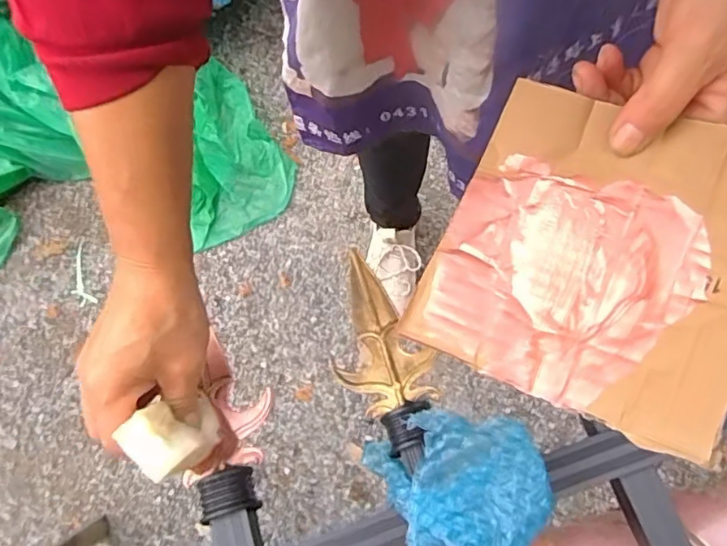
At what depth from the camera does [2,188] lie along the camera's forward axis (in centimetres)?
116.7

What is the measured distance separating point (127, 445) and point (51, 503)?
82.7cm

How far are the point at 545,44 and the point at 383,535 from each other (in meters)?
0.36

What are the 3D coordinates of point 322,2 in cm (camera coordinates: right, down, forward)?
(-2.9, -20.8, 44.7)

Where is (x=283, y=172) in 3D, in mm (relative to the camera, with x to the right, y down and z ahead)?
(-157, -202, 1172)

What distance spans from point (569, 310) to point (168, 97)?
24.6 cm

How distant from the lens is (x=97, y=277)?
3.745 feet

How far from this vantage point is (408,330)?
0.29 metres

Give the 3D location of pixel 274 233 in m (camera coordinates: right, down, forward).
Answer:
(-0.173, -0.078, 1.155)

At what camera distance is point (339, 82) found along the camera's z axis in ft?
1.76

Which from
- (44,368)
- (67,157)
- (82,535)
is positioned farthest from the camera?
(67,157)

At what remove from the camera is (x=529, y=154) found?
0.978ft

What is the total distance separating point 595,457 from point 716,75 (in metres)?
0.25

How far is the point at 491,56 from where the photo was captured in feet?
1.31

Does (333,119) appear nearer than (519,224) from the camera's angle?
No

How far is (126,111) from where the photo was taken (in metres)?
0.32

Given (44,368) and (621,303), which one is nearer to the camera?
(621,303)

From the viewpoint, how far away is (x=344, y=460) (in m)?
0.98

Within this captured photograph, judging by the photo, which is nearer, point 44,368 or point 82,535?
point 82,535

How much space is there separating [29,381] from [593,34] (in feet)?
3.54

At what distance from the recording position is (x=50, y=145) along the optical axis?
117.9 cm

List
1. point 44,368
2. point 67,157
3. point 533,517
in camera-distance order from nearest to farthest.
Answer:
point 533,517
point 44,368
point 67,157

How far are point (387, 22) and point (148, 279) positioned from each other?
29.4 centimetres
